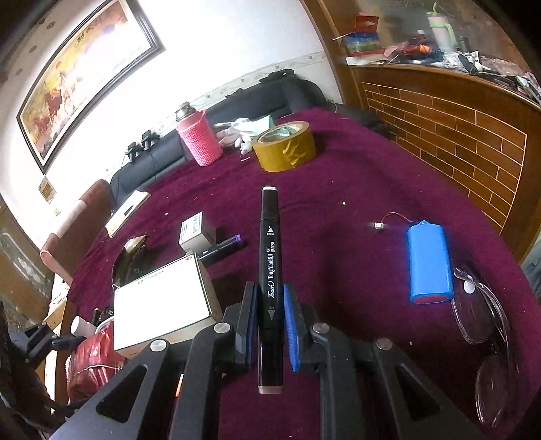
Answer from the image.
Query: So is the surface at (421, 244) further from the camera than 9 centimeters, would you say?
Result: yes
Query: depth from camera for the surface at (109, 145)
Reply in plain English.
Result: The distance from the camera to the surface at (109, 145) is 135.3 centimeters.
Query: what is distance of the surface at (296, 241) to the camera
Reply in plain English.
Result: The surface at (296, 241) has a depth from the camera of 21.2 centimeters.
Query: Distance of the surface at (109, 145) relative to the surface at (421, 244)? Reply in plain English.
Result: The actual distance between the surface at (421, 244) and the surface at (109, 145) is close to 214.1 centimeters.
